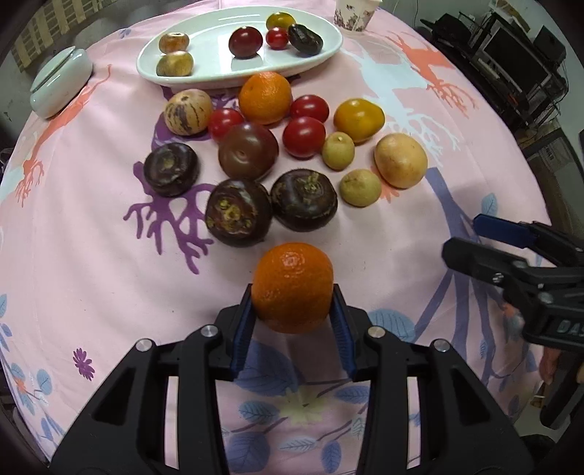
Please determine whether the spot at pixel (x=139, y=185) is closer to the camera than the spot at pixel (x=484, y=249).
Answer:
No.
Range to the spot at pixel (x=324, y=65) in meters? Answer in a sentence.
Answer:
The camera sees the spot at pixel (x=324, y=65) at a depth of 0.210 m.
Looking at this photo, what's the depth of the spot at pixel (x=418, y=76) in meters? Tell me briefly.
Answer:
The spot at pixel (x=418, y=76) sits 0.219 m from the camera.
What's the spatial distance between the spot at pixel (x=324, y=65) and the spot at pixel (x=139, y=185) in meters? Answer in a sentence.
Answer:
Taking depth into account, the spot at pixel (x=324, y=65) and the spot at pixel (x=139, y=185) are 0.234 m apart.
